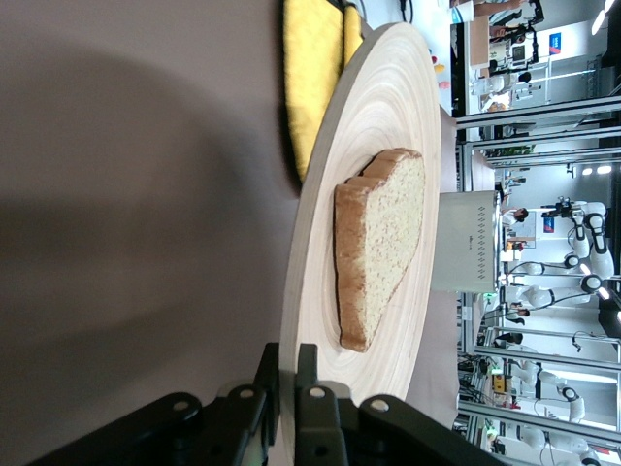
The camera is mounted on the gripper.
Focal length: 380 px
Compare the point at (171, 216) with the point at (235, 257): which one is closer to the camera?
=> the point at (171, 216)
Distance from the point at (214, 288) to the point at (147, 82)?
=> 157 millimetres
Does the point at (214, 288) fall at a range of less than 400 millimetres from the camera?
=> yes
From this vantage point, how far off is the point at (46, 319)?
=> 192 millimetres
